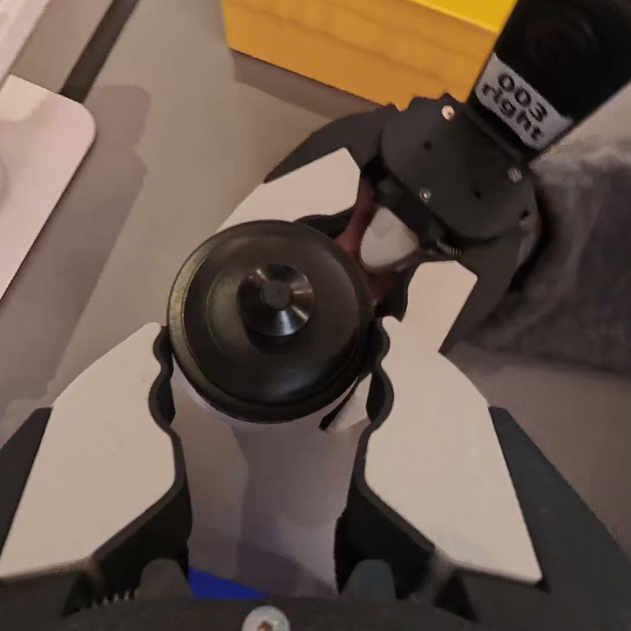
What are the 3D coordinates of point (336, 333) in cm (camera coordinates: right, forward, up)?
(0.5, 12.1, -0.7)

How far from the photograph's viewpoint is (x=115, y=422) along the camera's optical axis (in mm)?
79

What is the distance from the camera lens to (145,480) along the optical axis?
67 millimetres

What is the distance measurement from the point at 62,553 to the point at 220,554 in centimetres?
26.9

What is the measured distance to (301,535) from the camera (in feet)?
0.955

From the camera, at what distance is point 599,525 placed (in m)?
0.068

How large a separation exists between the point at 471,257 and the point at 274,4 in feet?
0.920

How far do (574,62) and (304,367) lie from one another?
0.418 feet

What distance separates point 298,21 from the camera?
0.345m

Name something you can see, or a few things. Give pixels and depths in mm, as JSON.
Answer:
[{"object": "lid", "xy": [268, 315], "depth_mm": 109}, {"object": "grey sleeve", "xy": [623, 263], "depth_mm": 330}]

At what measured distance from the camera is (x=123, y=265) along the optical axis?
1.064 feet

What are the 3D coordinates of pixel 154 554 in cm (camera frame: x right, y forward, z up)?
(-2.8, 6.4, -4.2)

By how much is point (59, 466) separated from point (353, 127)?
0.179 meters

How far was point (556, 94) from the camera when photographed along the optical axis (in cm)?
16.0

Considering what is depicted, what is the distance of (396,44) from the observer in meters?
0.339
